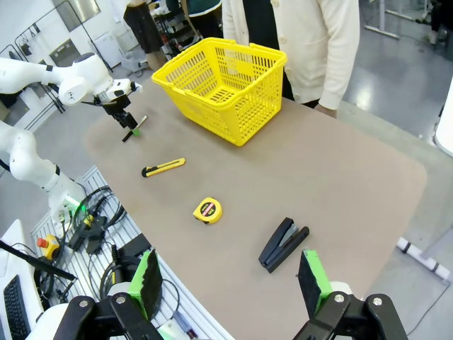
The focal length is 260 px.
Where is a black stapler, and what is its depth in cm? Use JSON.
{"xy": [287, 237], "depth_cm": 51.2}
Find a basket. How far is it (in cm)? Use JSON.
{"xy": [224, 84], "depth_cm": 89.5}
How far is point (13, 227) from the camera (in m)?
0.96
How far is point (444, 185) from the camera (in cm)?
129.6
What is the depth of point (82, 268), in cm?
79.5
